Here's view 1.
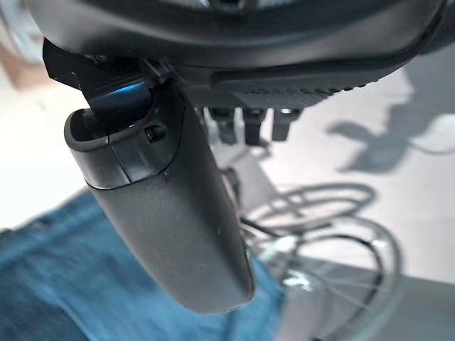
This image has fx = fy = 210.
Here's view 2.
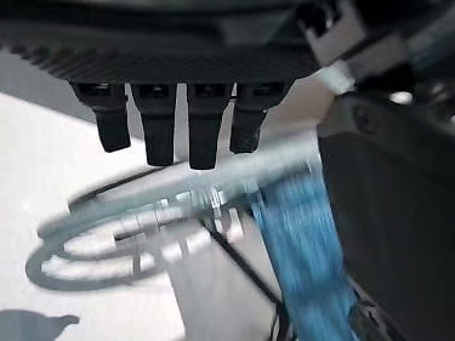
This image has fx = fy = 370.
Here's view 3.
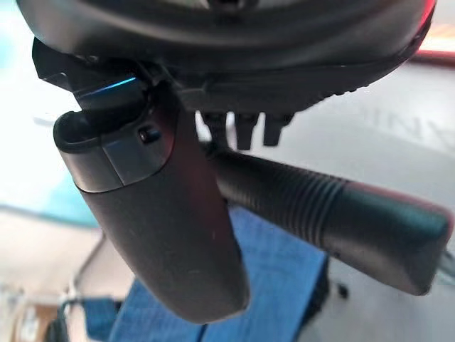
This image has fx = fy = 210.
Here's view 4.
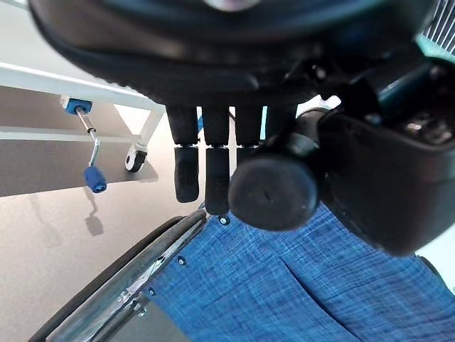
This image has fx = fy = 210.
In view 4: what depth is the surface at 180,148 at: 126 mm
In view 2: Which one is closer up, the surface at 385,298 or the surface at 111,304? the surface at 385,298
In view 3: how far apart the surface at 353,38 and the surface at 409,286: 71 mm
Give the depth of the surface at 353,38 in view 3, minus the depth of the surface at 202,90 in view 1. -27 mm
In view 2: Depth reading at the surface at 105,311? 697 mm
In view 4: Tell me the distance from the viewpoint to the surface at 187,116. 110 mm
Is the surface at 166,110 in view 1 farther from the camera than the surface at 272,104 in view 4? no
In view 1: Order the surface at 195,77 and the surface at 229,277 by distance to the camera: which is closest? the surface at 195,77
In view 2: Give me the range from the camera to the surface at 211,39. 64 mm
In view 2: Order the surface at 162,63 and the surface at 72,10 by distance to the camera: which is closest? the surface at 72,10
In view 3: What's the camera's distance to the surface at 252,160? 108 mm
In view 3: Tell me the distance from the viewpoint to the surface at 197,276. 71 mm
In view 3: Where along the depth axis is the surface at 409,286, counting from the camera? 63 mm
